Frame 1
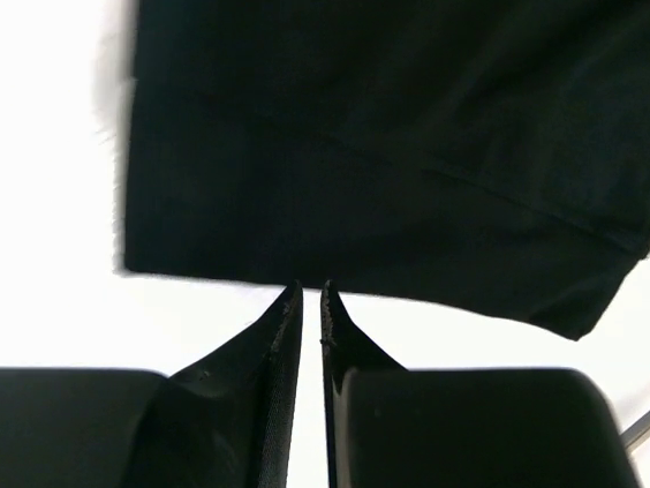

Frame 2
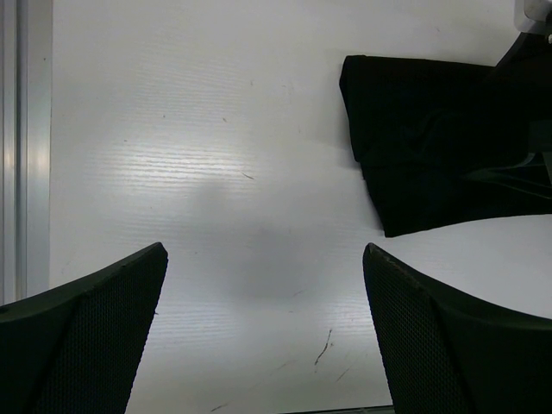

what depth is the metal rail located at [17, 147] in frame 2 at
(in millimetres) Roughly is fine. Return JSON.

{"answer_mm": 288}

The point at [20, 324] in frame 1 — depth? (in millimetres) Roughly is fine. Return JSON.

{"answer_mm": 177}

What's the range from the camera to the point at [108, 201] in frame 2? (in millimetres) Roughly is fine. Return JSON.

{"answer_mm": 304}

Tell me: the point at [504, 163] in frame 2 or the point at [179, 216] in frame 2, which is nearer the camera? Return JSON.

{"answer": "point at [504, 163] in frame 2"}

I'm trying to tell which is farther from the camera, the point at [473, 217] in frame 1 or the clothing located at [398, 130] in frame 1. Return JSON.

{"answer": "point at [473, 217] in frame 1"}

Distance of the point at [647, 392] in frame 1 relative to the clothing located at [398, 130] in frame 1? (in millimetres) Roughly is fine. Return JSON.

{"answer_mm": 306}

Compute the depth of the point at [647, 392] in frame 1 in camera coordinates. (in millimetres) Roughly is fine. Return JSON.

{"answer_mm": 340}

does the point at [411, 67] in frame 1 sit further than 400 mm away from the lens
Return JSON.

{"answer": false}

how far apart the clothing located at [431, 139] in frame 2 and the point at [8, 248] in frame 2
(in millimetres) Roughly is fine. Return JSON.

{"answer_mm": 411}

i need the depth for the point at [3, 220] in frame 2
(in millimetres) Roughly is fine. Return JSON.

{"answer_mm": 290}

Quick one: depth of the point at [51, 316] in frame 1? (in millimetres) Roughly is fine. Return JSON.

{"answer_mm": 180}

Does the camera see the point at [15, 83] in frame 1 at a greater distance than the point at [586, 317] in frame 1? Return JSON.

{"answer": false}

